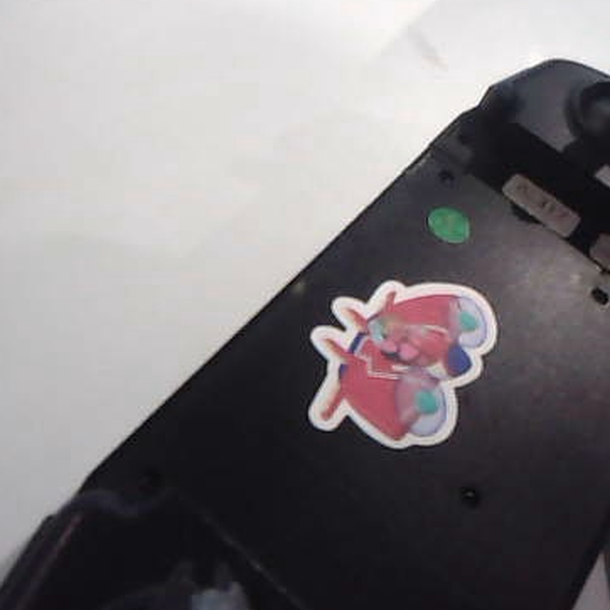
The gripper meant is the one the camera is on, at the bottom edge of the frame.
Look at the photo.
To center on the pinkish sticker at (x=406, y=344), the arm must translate right.
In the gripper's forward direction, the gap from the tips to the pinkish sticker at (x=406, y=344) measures 7.7 cm.
